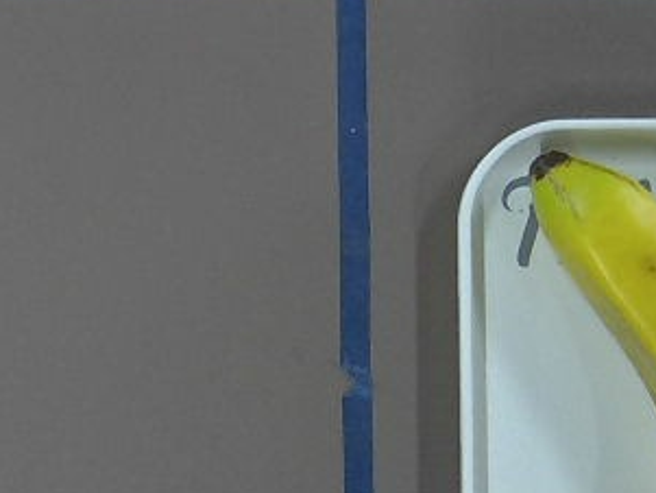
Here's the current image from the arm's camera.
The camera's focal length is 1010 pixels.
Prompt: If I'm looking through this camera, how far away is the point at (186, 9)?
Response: Around 33.2 cm

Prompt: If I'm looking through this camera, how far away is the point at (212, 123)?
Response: Around 33.5 cm

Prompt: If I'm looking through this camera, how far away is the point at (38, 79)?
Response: Around 32.6 cm

